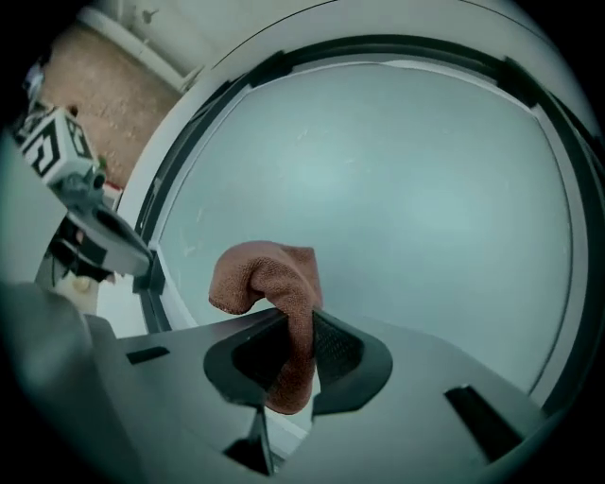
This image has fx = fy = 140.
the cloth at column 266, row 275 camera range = 0.099 m
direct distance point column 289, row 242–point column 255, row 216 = 0.122 m
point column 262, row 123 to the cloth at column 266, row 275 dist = 0.615 m
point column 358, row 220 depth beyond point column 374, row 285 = 0.033 m
